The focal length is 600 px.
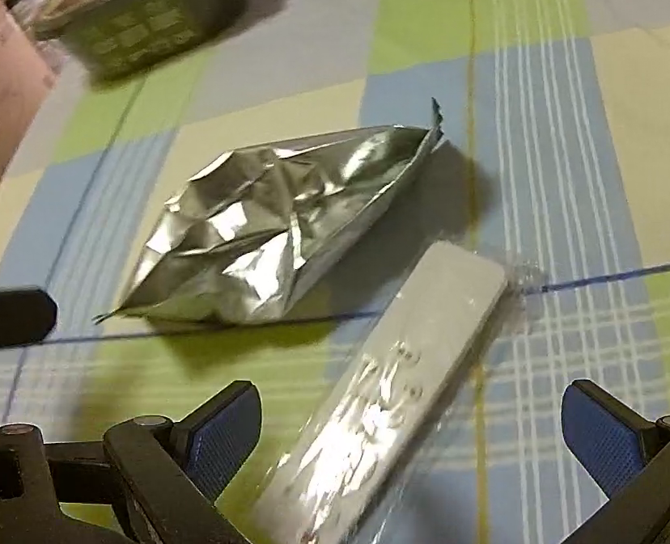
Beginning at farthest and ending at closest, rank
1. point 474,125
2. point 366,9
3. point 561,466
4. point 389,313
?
1. point 366,9
2. point 474,125
3. point 389,313
4. point 561,466

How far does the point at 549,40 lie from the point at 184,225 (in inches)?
9.43

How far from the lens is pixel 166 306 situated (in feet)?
0.853

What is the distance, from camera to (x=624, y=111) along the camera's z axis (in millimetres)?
283

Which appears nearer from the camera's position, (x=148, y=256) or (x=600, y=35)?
(x=148, y=256)

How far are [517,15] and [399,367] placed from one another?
0.255m

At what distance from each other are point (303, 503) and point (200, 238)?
0.397 feet

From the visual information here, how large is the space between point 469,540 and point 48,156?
0.447 meters

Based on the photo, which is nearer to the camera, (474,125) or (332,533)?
(332,533)

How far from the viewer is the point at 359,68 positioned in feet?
1.253

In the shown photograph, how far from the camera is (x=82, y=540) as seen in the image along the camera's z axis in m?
0.061

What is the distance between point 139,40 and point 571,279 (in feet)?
1.307

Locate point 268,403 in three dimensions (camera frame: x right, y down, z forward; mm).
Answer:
(-31, 59, 269)

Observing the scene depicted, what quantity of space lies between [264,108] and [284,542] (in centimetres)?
27.8

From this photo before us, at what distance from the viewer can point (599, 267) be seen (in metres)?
0.243

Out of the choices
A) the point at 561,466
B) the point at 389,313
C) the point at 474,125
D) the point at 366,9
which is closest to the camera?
the point at 561,466

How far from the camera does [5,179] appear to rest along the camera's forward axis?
48.5 cm

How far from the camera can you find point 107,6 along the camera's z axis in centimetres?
42.4

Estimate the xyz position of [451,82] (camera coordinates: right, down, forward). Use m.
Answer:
(0.068, -0.113, 0.342)

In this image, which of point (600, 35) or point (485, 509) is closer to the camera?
point (485, 509)

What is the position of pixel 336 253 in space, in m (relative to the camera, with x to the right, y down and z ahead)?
(0.000, -0.008, 0.260)

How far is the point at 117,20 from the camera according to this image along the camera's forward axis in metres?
0.441

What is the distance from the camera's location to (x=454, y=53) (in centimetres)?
35.6
